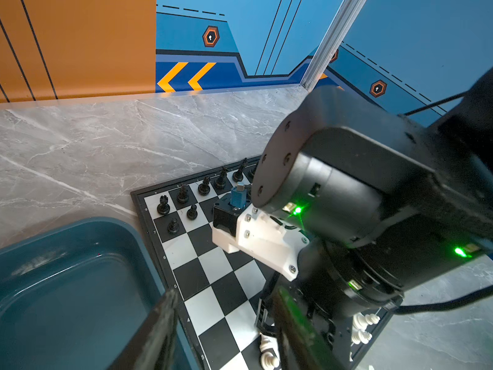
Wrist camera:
<question>Side offset from my fingertips to the dark teal tray seen at <33, 288>? Tell me briefly.</question>
<answer>Close to 20.5 centimetres left.</answer>
<question>how far ahead along the gripper direction is the dark teal tray seen at <33, 288>
Tell me briefly.</question>
<answer>9.2 centimetres ahead.</answer>
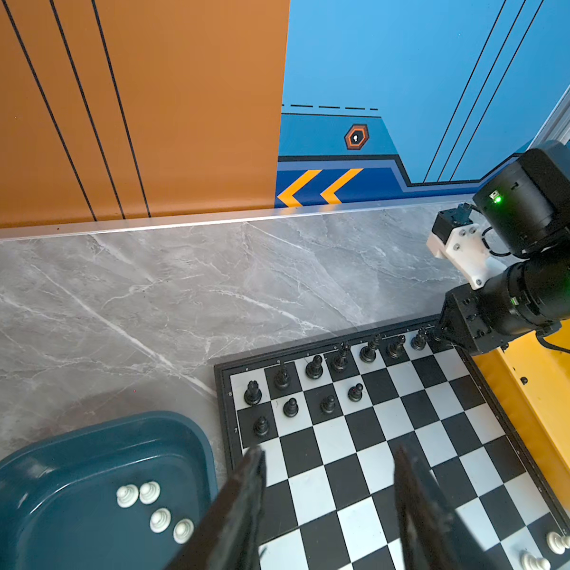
<question>Side offset from my fingertips to the dark teal plastic tray seen at <83, 443>? Tell me briefly.</question>
<answer>Close to 19.4 centimetres left.</answer>
<question>how far ahead along the gripper direction is the dark teal plastic tray seen at <83, 443>
Tell me briefly.</question>
<answer>11.3 centimetres ahead.</answer>
